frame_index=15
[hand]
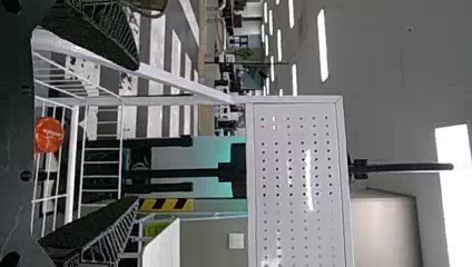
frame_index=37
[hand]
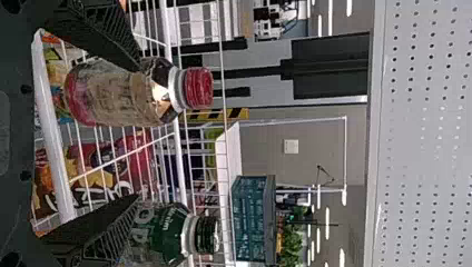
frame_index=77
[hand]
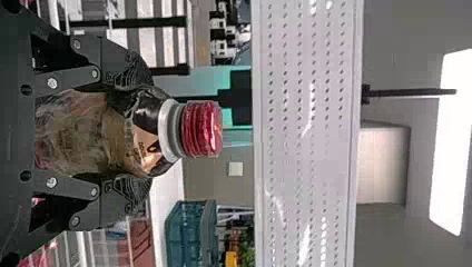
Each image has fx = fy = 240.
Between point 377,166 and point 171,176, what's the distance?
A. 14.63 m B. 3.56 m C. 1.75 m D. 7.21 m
C
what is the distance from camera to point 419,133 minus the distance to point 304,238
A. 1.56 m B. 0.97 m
A
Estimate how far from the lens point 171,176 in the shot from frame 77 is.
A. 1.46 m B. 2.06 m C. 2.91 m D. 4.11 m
A
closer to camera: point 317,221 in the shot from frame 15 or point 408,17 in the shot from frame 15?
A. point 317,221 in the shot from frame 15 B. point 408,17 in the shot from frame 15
A
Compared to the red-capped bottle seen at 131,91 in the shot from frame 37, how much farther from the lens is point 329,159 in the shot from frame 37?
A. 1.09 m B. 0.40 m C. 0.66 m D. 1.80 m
D
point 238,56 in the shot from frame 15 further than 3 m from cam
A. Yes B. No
A
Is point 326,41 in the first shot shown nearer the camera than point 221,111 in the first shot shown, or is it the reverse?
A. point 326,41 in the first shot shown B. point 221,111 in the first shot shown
A
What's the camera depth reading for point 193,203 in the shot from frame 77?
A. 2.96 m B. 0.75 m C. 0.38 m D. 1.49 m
D
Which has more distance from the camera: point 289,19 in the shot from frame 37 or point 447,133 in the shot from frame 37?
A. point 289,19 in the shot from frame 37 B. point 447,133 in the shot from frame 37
A
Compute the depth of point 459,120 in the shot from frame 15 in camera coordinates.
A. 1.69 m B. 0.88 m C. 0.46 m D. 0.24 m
A
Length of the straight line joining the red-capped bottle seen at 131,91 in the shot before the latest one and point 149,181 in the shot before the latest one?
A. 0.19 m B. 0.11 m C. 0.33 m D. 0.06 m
C
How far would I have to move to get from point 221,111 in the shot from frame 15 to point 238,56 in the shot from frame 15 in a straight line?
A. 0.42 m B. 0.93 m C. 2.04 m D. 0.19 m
C
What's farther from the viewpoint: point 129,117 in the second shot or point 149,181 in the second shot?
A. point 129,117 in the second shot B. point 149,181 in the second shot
B
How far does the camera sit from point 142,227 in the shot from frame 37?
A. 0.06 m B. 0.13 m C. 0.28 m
C
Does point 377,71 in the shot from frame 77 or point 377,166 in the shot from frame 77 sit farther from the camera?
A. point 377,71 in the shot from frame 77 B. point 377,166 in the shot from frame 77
A
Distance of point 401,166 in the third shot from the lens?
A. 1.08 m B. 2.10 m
B
